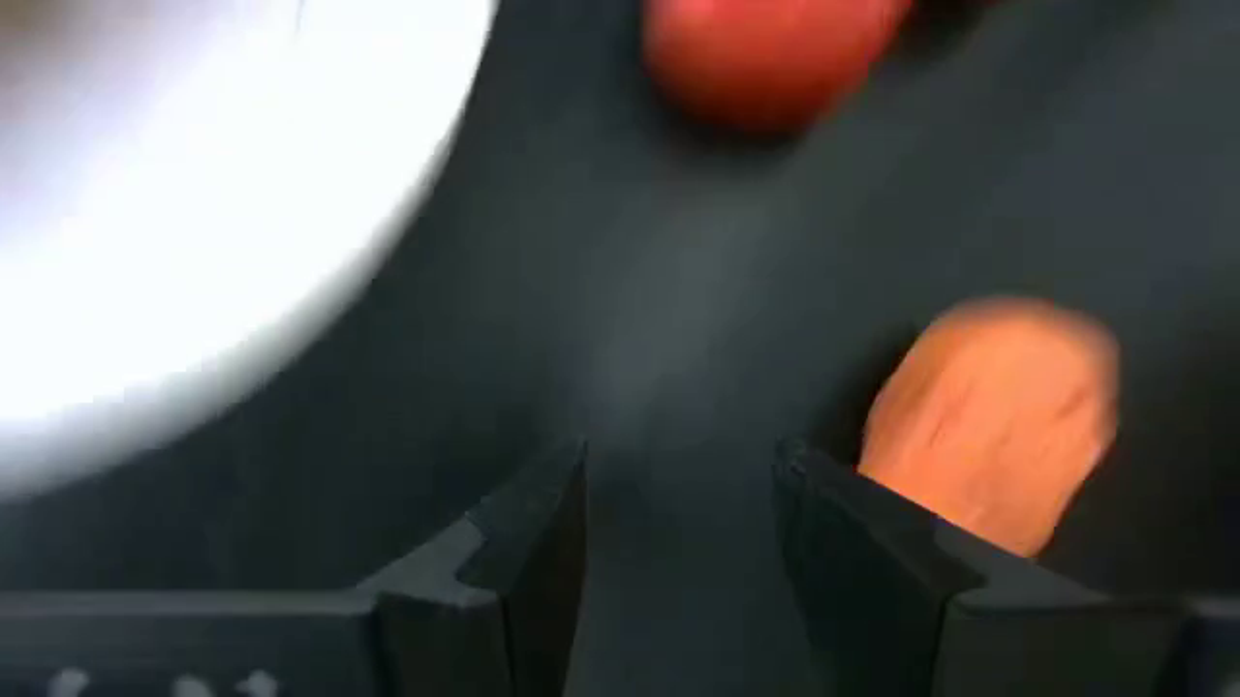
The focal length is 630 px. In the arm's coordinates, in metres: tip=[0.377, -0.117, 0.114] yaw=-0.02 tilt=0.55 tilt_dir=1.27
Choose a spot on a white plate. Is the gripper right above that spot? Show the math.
White plate: pixel (225, 126)
Where the gripper would land: (607, 464)
Gap right in the image ≈ -0.125 m
Gap up in the image ≈ 0.108 m
Image right, in the arm's axes = (cos(yaw), sin(yaw)) = (cos(-0.02), sin(-0.02)) = (1.000, -0.020)
Image up, in the arm's axes = (-sin(yaw), cos(yaw)) = (0.020, 1.000)
Move = gap right · image right + gap up · image up = -0.125 · (1.000, -0.020) + 0.108 · (0.020, 1.000) = (-0.123, 0.111) m
Target = tip + move = (0.377, -0.117) + (-0.123, 0.111) = (0.254, -0.006) m
Distance to move = √((-0.123)² + 0.111²) = 0.166 m
Lined up (within 0.02 m)? 0.166 ≥ 0.02, so no
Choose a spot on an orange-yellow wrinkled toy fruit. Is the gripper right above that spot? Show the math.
Orange-yellow wrinkled toy fruit: pixel (992, 415)
Where the gripper would land: (607, 464)
Gap right in the image ≈ 0.100 m
Gap up in the image ≈ 0.013 m
Image right, in the arm's axes = (cos(yaw), sin(yaw)) = (cos(-0.02), sin(-0.02)) = (1.000, -0.020)
Image up, in the arm's axes = (-sin(yaw), cos(yaw)) = (0.020, 1.000)
Move = gap right · image right + gap up · image up = 0.100 · (1.000, -0.020) + 0.013 · (0.020, 1.000) = (0.100, 0.011) m
Target = tip + move = (0.377, -0.117) + (0.100, 0.011) = (0.477, -0.106) m
Distance to move = √(0.100² + 0.011²) = 0.101 m
Lined up (within 0.02 m)? 0.101 ≥ 0.02, so no
